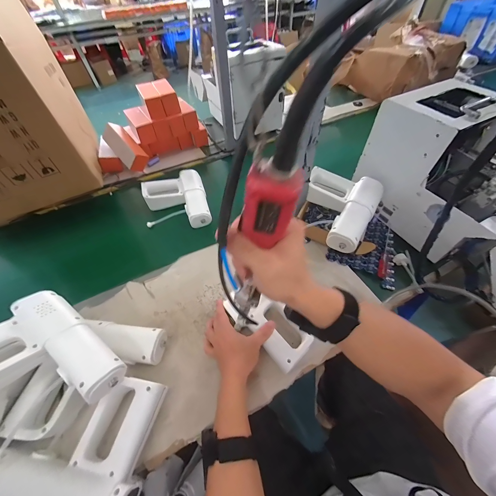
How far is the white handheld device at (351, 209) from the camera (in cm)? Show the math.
Edges: (364, 176), (349, 253)
True span ≈ 18.6 cm
Span in pixels = √((364 − 349)² + (253 − 176)²) = 78 px
Focal length ≈ 230 px
Depth = focal length × true span ÷ span in pixels = 230 × 18.6 ÷ 78 = 54.8 cm
